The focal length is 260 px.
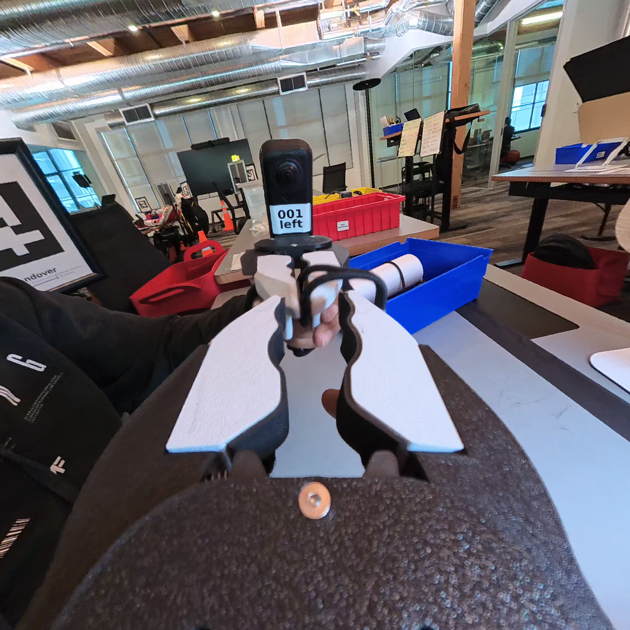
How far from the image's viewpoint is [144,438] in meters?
0.064

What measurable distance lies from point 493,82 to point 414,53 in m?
1.534

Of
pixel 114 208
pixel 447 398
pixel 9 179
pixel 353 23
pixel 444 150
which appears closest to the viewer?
pixel 447 398

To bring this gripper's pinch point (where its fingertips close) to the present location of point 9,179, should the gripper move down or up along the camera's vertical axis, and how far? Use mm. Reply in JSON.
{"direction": "up", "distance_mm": 264}

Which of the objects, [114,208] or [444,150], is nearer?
[114,208]

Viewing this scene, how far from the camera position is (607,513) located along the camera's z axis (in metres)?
0.225

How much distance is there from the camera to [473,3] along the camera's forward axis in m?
3.183

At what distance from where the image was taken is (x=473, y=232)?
315.9 centimetres

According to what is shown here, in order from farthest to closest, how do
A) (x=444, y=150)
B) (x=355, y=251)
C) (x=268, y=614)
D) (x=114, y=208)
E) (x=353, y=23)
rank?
(x=353, y=23), (x=444, y=150), (x=114, y=208), (x=355, y=251), (x=268, y=614)

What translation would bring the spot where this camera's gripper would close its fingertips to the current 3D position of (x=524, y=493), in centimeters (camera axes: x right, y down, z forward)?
(4.3, 4.5, -9.0)

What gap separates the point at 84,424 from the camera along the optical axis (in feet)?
1.061

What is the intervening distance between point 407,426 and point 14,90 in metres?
6.861

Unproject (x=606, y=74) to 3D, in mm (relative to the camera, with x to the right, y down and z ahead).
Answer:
(1411, -1162, 1280)

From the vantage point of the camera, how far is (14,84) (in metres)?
3.917

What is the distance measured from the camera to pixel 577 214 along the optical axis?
3.046 meters

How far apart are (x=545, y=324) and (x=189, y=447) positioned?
0.569 m

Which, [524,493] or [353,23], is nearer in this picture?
[524,493]

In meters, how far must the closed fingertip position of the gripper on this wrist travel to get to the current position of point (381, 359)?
0.065

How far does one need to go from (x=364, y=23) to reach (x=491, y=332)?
6207 mm

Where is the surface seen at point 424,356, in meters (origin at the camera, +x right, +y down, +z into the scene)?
(0.036, 0.014, 0.088)

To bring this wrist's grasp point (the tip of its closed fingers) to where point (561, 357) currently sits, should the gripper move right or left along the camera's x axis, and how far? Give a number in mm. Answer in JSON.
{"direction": "right", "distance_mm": 354}

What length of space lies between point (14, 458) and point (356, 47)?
676.9cm

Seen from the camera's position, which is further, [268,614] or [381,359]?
[381,359]

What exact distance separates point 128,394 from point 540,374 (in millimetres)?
585

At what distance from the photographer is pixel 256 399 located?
0.242 feet

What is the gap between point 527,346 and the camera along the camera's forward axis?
0.411 metres

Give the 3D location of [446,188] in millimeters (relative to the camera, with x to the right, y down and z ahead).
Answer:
(1550, -1499, 3125)
